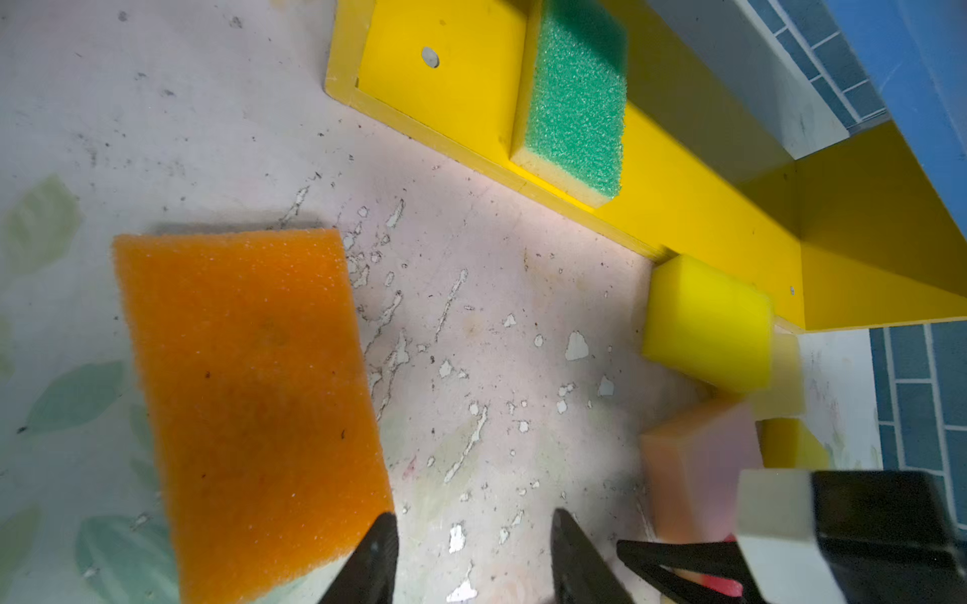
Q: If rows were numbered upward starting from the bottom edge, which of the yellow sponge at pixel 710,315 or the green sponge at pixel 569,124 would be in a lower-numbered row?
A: The yellow sponge
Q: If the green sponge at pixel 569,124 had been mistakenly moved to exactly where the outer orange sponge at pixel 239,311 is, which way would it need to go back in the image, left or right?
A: Right
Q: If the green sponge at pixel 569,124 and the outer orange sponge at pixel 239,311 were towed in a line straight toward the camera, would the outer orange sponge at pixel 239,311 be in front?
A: Yes
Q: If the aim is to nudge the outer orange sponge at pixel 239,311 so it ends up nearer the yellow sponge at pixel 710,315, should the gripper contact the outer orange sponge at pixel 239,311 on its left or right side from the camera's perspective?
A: Left
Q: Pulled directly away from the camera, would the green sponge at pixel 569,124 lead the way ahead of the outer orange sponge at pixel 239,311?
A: Yes
